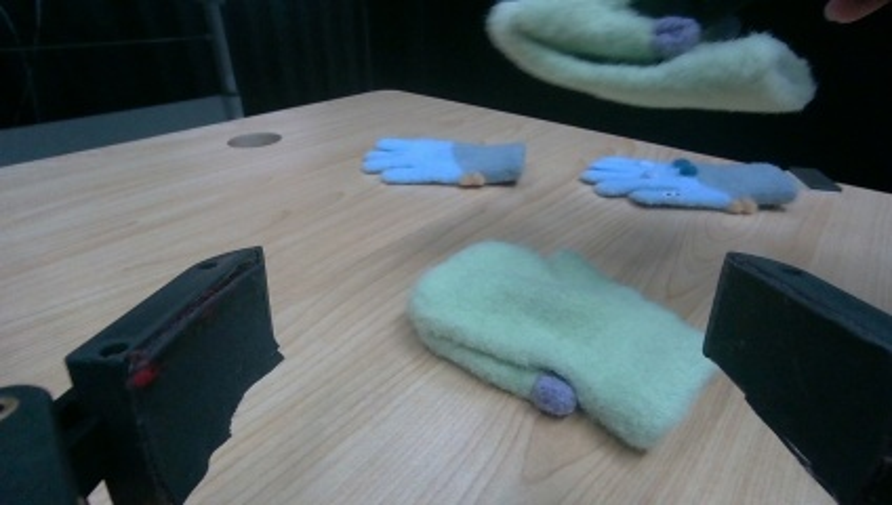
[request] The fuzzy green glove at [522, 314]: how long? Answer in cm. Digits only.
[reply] 10.6
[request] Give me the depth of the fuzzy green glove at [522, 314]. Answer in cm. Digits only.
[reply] 17.7
